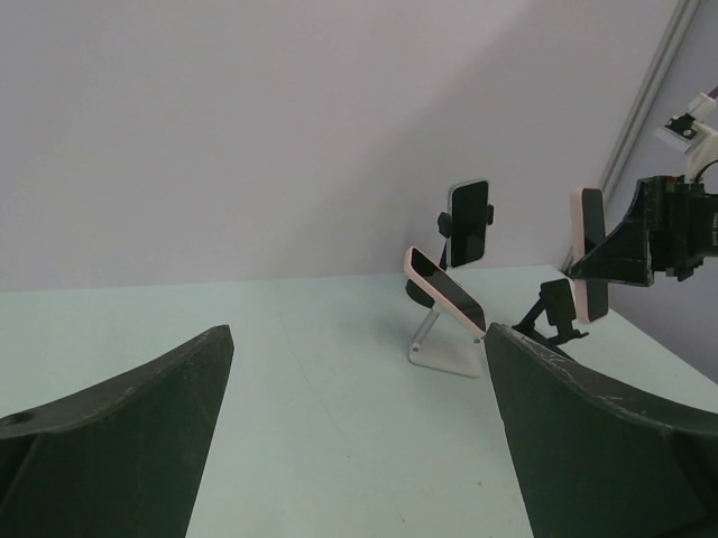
Q: Say the depth of the point at [421, 364]. A rough figure will do.
A: 643 millimetres
Q: depth of the point at [673, 355]
A rough figure will do.
A: 779 millimetres
Q: Quick one: depth of the point at [604, 234]? A rough figure will do.
A: 502 millimetres
Q: Can you see whether the point at [549, 193] or the point at [469, 300] is farther from the camera?
A: The point at [549, 193]
Q: Is the point at [10, 346] more than 300 millimetres from where the picture was taken? (Y/N)
A: Y
Q: distance camera the point at [481, 351]
A rough figure will do.
A: 692 millimetres
Q: What is the direct line distance between the point at [549, 193] and the point at [604, 234]? A rough figure will do.
A: 454 millimetres
